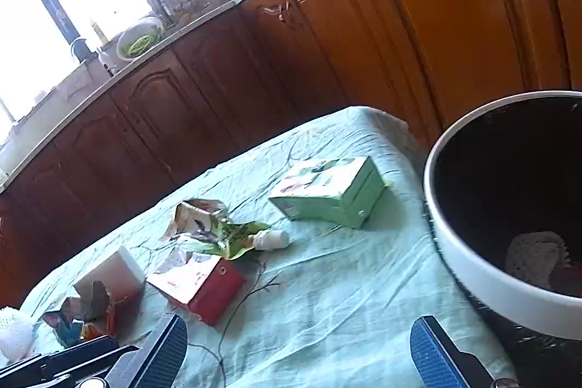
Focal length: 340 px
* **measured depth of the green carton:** 0.232 meters
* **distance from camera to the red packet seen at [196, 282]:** 0.247 meters
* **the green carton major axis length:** 0.092 meters
